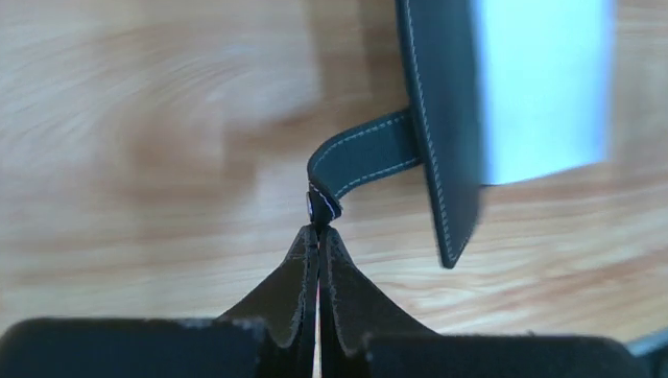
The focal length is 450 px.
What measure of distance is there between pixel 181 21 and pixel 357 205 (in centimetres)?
10.4

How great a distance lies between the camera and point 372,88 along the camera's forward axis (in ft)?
0.630

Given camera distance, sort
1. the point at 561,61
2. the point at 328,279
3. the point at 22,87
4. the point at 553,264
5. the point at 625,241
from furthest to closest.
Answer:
the point at 625,241 > the point at 553,264 > the point at 561,61 > the point at 22,87 > the point at 328,279

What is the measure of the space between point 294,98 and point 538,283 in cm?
19.0

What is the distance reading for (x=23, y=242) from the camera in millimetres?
149

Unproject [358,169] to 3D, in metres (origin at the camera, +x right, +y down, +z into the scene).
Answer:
(0.008, -0.007, 0.153)

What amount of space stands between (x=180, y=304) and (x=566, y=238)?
0.730 feet

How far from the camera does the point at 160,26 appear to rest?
151mm

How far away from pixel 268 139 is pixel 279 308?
0.347 ft

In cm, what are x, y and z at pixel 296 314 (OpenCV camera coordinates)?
(-0.7, 2.2, 7.9)

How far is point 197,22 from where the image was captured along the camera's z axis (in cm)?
15.6

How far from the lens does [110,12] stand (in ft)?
0.472

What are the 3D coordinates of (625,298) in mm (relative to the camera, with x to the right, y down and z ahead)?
(203, 76, 318)

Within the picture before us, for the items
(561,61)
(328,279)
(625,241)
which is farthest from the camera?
(625,241)

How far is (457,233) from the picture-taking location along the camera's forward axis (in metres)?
0.172

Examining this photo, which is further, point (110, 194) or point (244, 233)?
point (244, 233)

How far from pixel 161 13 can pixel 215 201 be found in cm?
7.0

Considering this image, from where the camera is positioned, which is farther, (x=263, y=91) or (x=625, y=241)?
(x=625, y=241)

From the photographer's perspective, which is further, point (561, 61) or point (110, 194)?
point (561, 61)

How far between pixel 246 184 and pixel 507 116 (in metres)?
0.124

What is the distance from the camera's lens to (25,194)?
0.480 feet

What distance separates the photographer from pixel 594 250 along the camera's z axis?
0.289m

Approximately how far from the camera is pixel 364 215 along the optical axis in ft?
0.678
